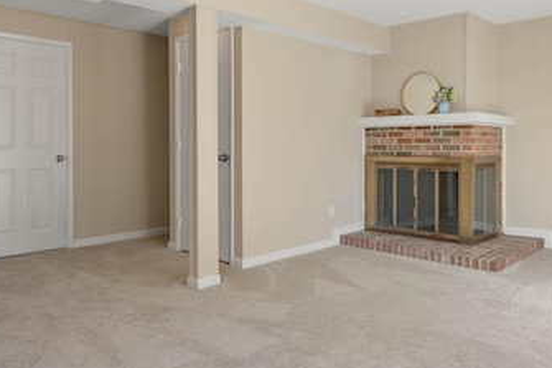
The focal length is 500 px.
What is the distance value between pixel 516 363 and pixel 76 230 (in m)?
4.30

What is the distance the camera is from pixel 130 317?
3.12m

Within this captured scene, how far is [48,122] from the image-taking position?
5079 mm

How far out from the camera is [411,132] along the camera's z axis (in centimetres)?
482

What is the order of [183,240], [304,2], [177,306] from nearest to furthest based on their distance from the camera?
1. [177,306]
2. [304,2]
3. [183,240]

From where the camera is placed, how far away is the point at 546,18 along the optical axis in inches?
173

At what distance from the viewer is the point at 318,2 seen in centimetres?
422

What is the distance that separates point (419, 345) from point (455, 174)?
237cm

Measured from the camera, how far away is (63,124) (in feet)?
17.0

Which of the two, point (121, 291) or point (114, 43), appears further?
point (114, 43)

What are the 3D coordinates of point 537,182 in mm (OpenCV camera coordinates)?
(2531, -13, 4574)

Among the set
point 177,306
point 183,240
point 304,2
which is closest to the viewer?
point 177,306

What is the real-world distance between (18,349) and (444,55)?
3.95 meters

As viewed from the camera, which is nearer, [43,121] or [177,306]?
[177,306]

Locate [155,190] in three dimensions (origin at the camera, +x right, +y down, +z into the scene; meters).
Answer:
(-1.29, 0.05, 5.84)

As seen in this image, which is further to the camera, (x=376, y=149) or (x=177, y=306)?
(x=376, y=149)

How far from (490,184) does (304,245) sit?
189cm

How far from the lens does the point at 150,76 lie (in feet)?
18.8

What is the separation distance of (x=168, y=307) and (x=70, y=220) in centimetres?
239

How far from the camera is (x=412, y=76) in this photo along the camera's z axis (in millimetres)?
4856

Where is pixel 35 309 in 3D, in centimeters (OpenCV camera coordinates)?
(-142, 74, 335)

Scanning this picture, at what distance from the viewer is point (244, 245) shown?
4.29 m

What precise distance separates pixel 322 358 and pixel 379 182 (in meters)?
3.06
